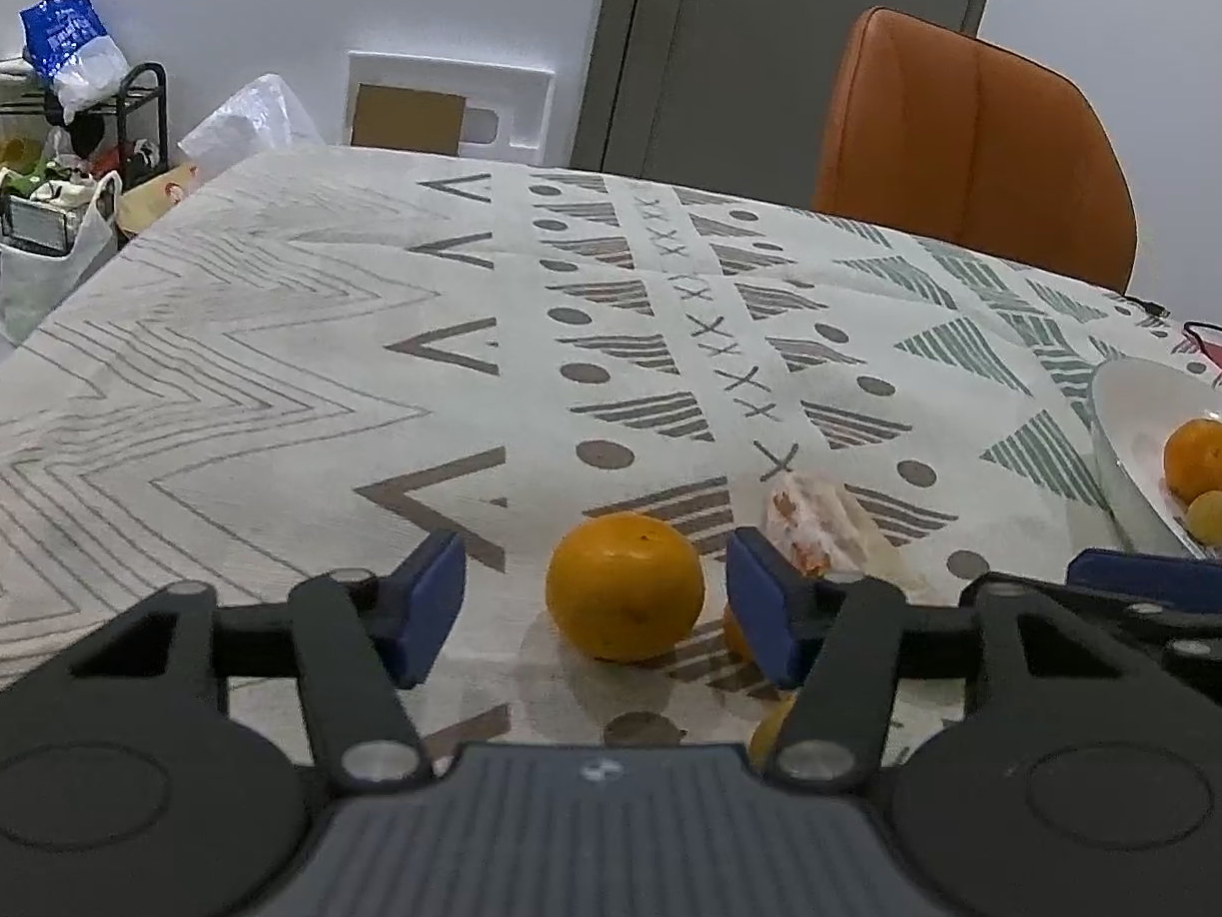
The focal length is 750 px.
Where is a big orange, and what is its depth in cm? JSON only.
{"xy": [625, 586], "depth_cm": 16.9}
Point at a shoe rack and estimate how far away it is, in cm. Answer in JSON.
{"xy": [57, 139], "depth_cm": 134.7}
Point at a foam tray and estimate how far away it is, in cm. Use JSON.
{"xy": [445, 108], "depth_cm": 154.7}
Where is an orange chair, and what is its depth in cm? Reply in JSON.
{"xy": [971, 159], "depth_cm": 75.7}
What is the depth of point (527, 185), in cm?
43.7
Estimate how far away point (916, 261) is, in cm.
46.3
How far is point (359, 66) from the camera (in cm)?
149.4
